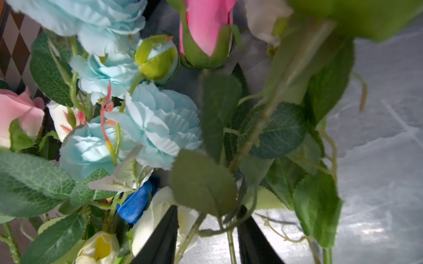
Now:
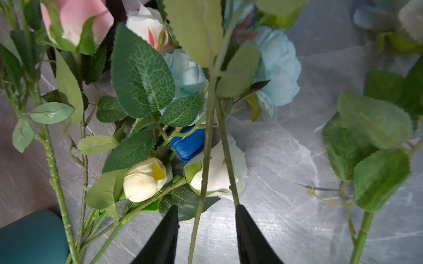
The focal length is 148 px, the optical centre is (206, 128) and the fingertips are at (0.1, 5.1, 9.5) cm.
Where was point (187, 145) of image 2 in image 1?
[130, 208]
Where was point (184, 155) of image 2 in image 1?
[131, 219]
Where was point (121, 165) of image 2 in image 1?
[47, 260]
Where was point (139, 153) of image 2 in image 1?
[66, 241]
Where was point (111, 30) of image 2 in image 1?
[46, 117]
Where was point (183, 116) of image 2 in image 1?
[100, 191]
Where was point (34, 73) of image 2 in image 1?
out of view
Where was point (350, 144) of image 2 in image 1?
[286, 166]
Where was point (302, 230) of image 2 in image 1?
out of view
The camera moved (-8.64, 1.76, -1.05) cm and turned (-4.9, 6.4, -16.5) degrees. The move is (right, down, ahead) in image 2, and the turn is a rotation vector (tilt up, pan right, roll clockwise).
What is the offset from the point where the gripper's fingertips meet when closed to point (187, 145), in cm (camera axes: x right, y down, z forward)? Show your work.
Same point in image 1: (130, 208)
Lens distortion: small
Without the rotation = (130, 208) rotated by (4.9, -6.4, 16.5) degrees = (92, 170)
Parallax in x = 92 - 187 = -95 px
Pixels from centre = 92 - 206 = -114 px
Depth = (focal length × move right - pixels from centre × move ahead) / parallax = (148 × (-8.64) - (-114) × (-1.05)) / (-95) = (-1278.72 - 119.7) / (-95) = -1398.42 / (-95) = 14.7 cm
Right of the camera ≈ -1.9 cm
Down from the camera ≈ 1.5 cm
From the fingertips = (right, down, depth) - fingertips = (-1.9, 1.5, 14.7) - (0.1, 5.1, 9.5) = (-2.0, -3.6, 5.2) cm
If I closed now, would that point be between the fingertips? no
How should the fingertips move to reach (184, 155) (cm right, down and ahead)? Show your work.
Same point in image 1: (131, 219)
Lens distortion: small
Without the rotation = (131, 219) rotated by (4.9, -6.4, 16.5) degrees = (90, 181)
Parallax in x = 90 - 184 = -94 px
Pixels from centre = 90 - 206 = -116 px
Depth = (focal length × move right - pixels from centre × move ahead) / parallax = (148 × (-8.64) - (-116) × (-1.05)) / (-94) = (-1278.72 - 121.8) / (-94) = -1400.52 / (-94) = 14.9 cm
Right of the camera ≈ -2.2 cm
Down from the camera ≈ 2.5 cm
From the fingertips = (right, down, depth) - fingertips = (-2.2, 2.5, 14.9) - (0.1, 5.1, 9.5) = (-2.3, -2.6, 5.4) cm
If I closed now, would that point be between the fingertips? no
